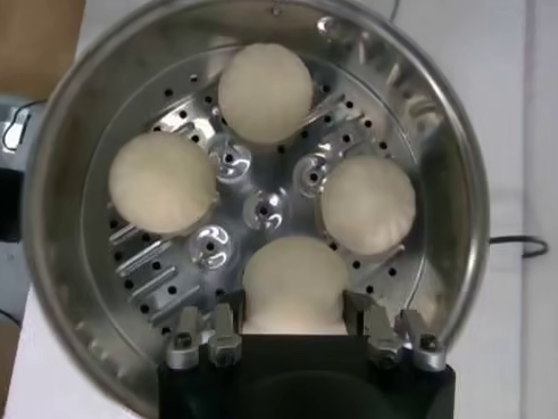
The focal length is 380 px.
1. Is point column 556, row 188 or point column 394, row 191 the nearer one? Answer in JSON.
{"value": "point column 394, row 191"}
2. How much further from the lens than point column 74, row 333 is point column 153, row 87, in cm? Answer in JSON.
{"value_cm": 9.1}
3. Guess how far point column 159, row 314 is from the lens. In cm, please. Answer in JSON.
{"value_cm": 28.4}
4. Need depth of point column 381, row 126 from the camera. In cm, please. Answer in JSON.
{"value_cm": 31.9}
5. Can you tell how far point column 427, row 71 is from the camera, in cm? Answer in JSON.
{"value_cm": 26.6}
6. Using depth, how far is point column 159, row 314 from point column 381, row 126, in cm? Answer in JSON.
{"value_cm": 23.4}
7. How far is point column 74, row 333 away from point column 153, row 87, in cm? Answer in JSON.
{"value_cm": 19.3}
